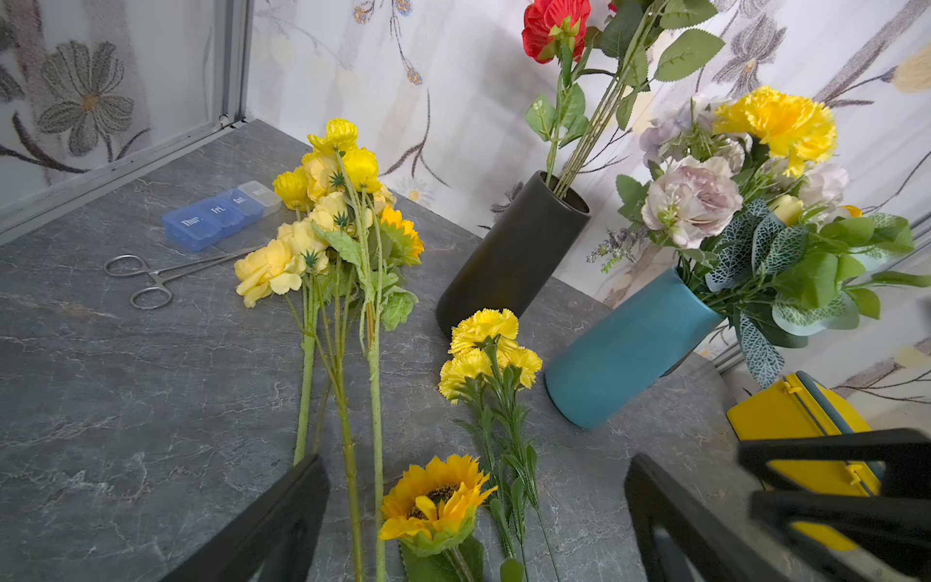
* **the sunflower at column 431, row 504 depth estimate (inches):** 9.0
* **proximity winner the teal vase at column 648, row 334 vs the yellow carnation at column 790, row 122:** yellow carnation
